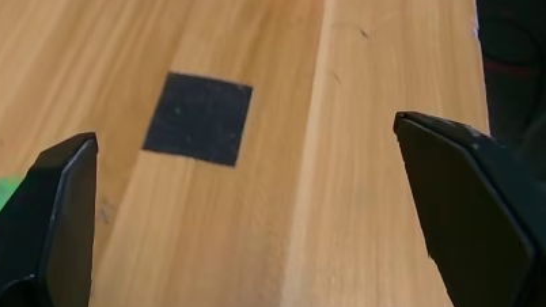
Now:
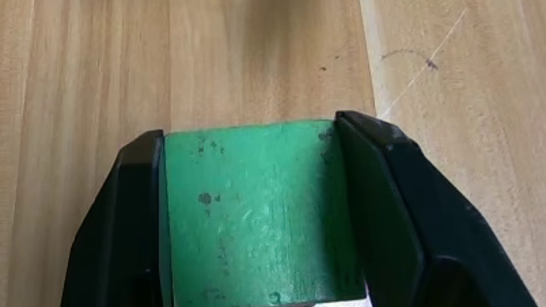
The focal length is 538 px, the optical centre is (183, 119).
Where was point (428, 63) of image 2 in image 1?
[362, 33]
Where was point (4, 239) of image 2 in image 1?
[60, 70]
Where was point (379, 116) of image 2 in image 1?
[319, 55]
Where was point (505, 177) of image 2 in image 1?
[398, 101]
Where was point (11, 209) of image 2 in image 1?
[69, 57]
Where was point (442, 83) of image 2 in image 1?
[368, 46]
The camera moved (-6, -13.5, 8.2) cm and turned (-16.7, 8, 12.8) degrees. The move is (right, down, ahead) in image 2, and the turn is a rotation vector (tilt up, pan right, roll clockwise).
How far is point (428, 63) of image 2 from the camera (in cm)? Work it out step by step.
Same point in image 1: (362, 33)
Lens distortion: small
With the camera's turn undone = (362, 33) rotated by (16.7, -8, -12.8) degrees = (253, -167)
Parallax in y = -167 - 63 = -230 px
Pixels from centre = -167 - 119 = -286 px
Depth = (focal length * move down - pixels from centre * move ahead) / parallax = (538 * (-13.5) - (-286) * 8.2) / (-230) = (-7263 - (-2345.2)) / (-230) = -4917.8 / (-230) = 21.4 cm
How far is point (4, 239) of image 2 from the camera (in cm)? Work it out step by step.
Same point in image 1: (60, 70)
Lens distortion: small
With the camera's turn undone = (60, 70) rotated by (16.7, -8, -12.8) degrees = (-61, -60)
Parallax in y = -60 - 239 = -299 px
Pixels from centre = -60 - 119 = -179 px
Depth = (focal length * move down - pixels from centre * move ahead) / parallax = (538 * (-13.5) - (-179) * 8.2) / (-299) = (-7263 - (-1467.8)) / (-299) = -5795.2 / (-299) = 19.4 cm
